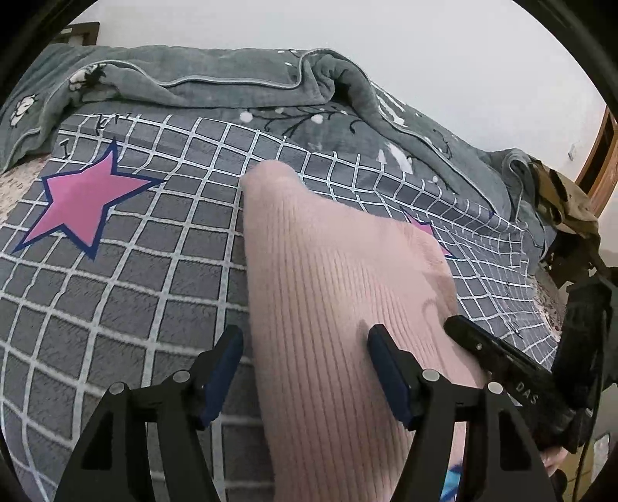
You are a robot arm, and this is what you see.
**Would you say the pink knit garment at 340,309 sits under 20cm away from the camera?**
yes

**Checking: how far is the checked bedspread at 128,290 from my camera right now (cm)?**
12.9cm

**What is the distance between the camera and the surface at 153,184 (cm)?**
20.3cm

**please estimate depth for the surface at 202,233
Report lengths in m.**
0.193m

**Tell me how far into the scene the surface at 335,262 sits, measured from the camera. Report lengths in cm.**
14.3cm

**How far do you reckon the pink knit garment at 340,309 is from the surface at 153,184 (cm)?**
22.7cm

